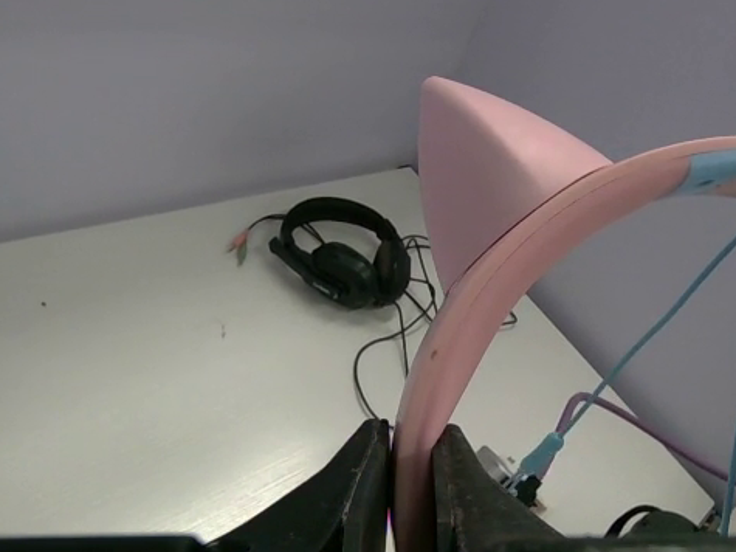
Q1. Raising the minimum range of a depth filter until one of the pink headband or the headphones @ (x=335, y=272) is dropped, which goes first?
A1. the pink headband

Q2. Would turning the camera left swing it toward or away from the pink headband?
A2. away from

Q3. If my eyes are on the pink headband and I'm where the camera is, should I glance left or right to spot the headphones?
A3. left

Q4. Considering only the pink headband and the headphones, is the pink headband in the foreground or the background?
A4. the foreground

